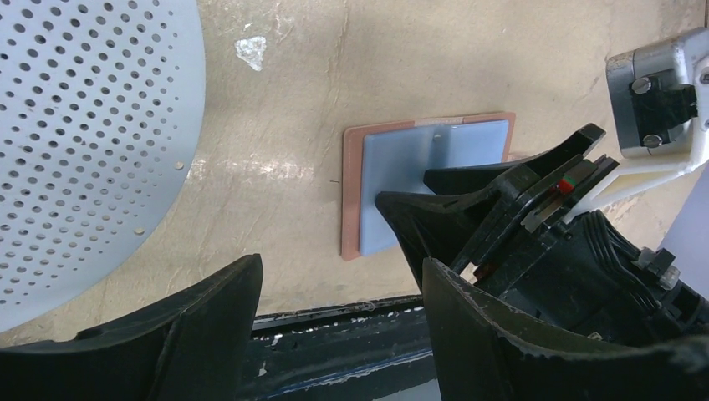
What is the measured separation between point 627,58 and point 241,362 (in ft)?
0.557

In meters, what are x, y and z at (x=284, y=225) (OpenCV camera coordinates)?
(-0.051, 0.015, 0.244)

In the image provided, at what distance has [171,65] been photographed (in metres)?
0.119

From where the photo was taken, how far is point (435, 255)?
8.70 inches

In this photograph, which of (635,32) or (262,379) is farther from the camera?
(635,32)

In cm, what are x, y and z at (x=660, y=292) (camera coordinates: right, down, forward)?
(13.1, 3.9, 15.5)

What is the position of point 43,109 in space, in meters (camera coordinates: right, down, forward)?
(-0.096, -0.029, 0.108)

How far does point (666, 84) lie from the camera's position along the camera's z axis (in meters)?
0.119

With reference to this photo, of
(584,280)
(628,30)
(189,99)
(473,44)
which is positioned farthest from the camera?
(628,30)

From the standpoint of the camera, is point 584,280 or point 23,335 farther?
point 23,335

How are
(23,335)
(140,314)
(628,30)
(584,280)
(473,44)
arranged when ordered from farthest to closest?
(628,30), (473,44), (23,335), (584,280), (140,314)

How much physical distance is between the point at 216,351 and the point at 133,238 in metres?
0.066

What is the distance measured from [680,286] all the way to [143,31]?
9.34 inches

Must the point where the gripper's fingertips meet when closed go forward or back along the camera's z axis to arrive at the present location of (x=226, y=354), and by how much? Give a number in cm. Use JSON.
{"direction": "back", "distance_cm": 4.3}

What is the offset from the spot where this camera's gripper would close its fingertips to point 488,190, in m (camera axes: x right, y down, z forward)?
(0.066, -0.030, 0.014)

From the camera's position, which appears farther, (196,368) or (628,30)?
(628,30)

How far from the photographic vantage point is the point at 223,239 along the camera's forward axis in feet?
0.742

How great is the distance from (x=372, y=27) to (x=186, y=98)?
13.5cm

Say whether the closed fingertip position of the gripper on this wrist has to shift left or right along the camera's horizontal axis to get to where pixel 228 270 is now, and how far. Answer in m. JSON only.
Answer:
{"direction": "left", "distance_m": 0.036}

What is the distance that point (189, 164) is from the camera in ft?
0.442

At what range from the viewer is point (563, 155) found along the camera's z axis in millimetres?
197

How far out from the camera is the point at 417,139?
26.7 centimetres

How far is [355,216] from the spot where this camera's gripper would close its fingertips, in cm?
12.3

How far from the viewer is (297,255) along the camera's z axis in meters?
0.260

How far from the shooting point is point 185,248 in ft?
0.710

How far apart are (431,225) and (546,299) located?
7.4cm

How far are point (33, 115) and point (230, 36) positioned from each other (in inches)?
3.96
